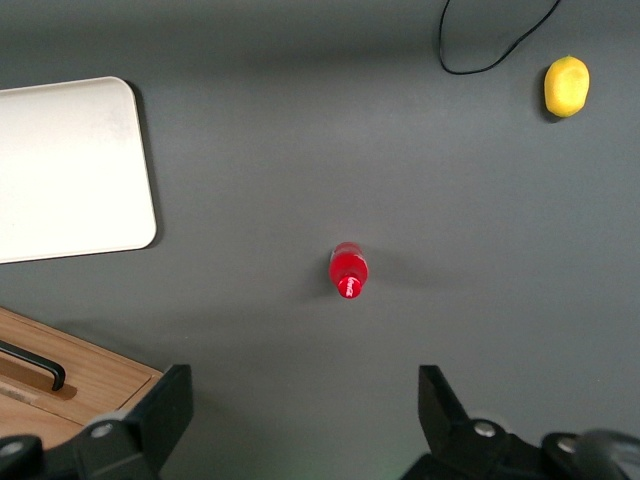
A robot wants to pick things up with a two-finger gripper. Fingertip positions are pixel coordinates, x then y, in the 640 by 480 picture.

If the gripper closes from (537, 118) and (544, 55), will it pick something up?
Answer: No

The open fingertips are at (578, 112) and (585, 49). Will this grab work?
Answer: No

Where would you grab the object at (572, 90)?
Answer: [[530, 90], [589, 92]]

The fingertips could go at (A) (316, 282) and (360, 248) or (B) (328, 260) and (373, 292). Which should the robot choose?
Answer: B

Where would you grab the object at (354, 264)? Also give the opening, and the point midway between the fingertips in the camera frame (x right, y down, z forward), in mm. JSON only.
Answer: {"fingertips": [[326, 279], [370, 272]], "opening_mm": 54, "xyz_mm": [28, 43, 460]}

